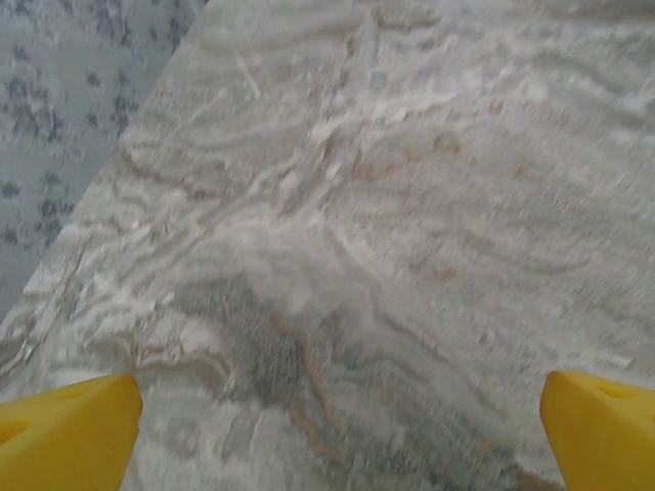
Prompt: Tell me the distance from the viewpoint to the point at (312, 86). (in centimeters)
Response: 26.2 centimeters.

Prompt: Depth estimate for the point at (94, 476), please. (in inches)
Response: 3.1 inches.

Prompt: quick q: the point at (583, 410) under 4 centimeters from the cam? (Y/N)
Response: N.

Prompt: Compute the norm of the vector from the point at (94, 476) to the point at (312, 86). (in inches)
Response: 9.4 inches.

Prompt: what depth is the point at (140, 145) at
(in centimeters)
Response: 28.2 centimeters.

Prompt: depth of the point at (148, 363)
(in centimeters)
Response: 19.0 centimeters.

